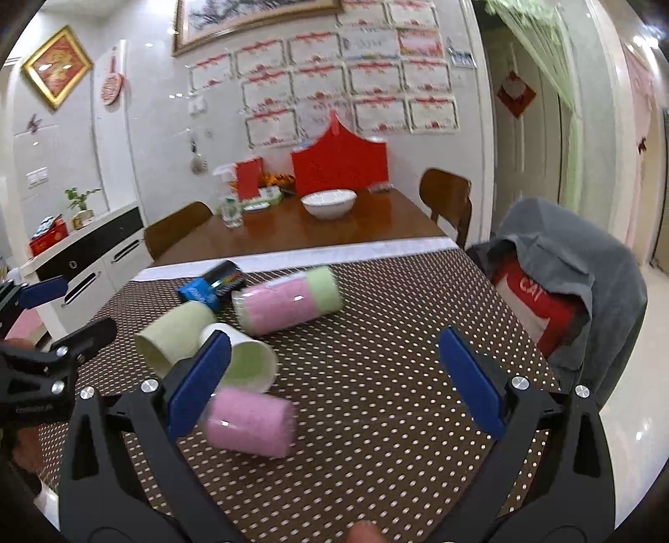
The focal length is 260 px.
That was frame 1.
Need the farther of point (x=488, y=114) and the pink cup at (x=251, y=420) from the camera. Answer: Point (x=488, y=114).
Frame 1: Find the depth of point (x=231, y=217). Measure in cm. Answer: 83.5cm.
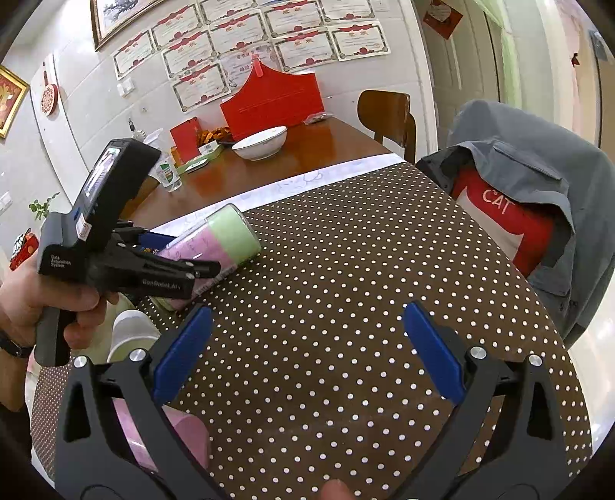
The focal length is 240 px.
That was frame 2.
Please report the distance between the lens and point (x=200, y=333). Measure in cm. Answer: 9.5cm.
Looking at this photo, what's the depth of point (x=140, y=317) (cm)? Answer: 18.9cm.
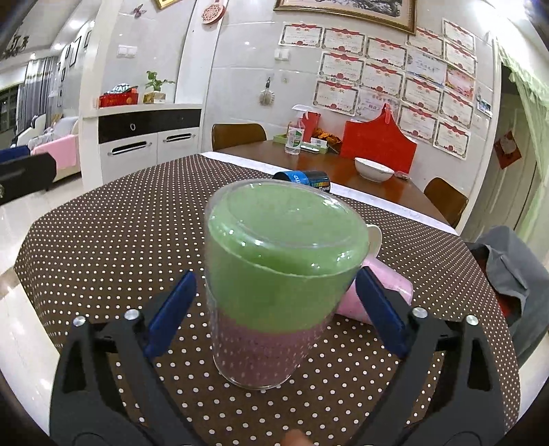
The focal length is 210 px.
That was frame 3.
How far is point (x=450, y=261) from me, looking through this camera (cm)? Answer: 30.8cm.
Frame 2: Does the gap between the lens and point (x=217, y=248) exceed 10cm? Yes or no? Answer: Yes.
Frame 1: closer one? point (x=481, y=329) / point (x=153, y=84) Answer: Point (x=481, y=329).
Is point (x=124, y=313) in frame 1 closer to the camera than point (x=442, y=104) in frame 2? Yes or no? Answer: Yes.
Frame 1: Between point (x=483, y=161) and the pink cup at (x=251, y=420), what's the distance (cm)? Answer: 153.2cm.
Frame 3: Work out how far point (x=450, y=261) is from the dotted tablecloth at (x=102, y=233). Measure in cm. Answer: 60.1cm.
